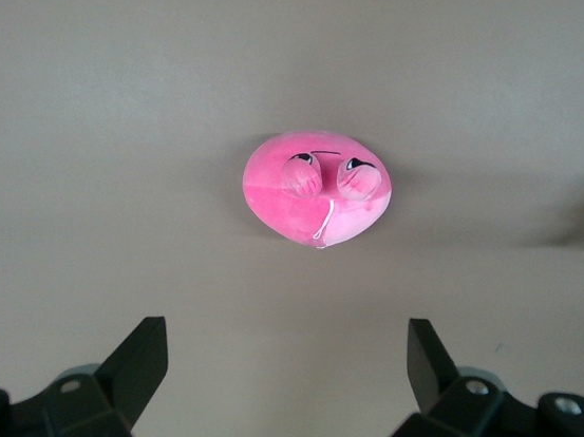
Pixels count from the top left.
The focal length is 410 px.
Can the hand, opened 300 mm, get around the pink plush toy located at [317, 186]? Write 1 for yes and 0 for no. 1
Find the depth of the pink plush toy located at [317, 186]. I'd estimate 42.0 cm.
